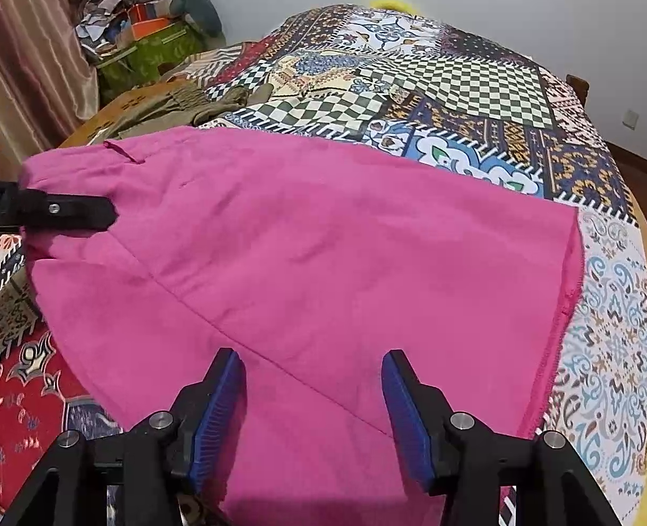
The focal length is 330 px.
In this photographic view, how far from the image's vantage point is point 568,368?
0.14 m

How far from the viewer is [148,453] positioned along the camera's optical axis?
2.32 inches

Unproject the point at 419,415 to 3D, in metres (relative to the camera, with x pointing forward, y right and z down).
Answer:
(0.079, 0.026, 0.041)

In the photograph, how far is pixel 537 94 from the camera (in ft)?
1.18

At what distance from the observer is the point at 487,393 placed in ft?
0.40

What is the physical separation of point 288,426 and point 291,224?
0.10 metres

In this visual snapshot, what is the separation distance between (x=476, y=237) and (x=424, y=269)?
44 millimetres

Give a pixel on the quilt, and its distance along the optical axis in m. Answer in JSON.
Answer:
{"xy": [467, 87], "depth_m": 0.400}

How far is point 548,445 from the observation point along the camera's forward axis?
58 mm

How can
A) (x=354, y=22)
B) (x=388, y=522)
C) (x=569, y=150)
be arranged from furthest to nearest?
(x=354, y=22), (x=569, y=150), (x=388, y=522)

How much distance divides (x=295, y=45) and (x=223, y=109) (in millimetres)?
323

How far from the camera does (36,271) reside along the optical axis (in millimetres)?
121

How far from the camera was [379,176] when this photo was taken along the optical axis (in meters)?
0.21

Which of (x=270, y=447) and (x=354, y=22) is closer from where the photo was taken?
(x=270, y=447)

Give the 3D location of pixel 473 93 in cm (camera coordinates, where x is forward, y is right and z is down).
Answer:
(38.9, 21.6, -24.4)

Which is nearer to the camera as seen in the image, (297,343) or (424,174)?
(297,343)

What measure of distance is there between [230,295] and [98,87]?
6.226 ft

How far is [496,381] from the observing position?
0.417 feet
